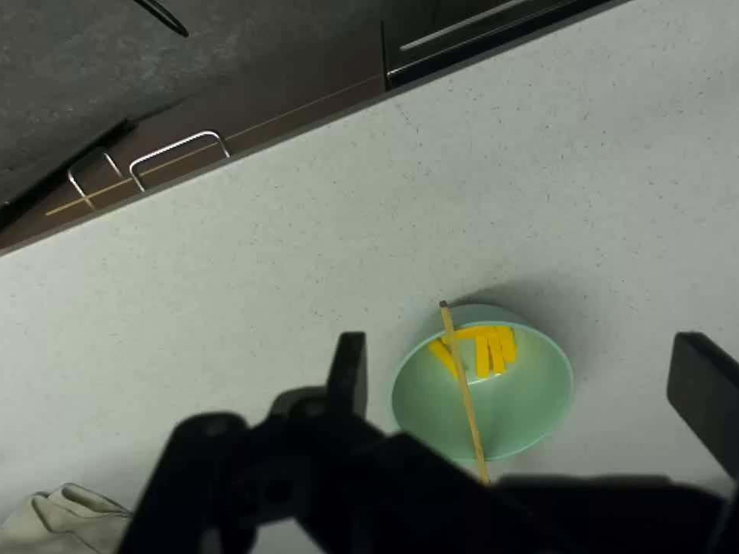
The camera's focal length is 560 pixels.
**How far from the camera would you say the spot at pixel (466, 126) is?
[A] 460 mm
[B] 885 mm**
[A]

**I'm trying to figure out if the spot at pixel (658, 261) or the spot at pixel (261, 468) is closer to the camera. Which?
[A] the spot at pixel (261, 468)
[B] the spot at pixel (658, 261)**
[A]

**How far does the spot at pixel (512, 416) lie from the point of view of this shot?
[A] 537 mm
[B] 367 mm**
[A]

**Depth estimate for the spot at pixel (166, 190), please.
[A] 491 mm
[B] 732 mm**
[A]

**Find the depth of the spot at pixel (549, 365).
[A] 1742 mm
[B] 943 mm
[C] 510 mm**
[C]

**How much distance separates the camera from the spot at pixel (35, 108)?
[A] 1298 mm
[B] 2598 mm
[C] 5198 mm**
[A]

